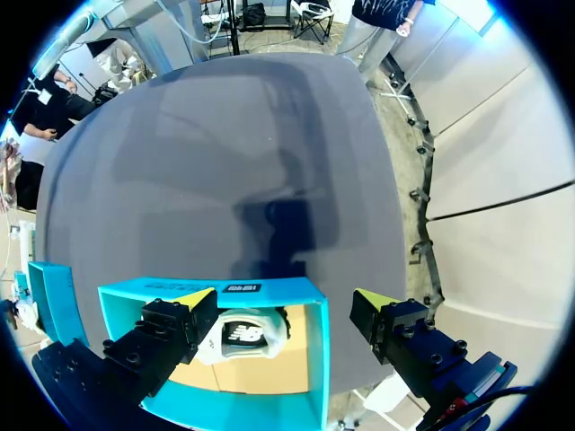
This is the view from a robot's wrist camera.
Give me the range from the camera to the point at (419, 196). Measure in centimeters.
115.6cm
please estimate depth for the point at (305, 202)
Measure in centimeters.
36.8cm
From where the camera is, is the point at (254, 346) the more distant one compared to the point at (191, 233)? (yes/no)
no
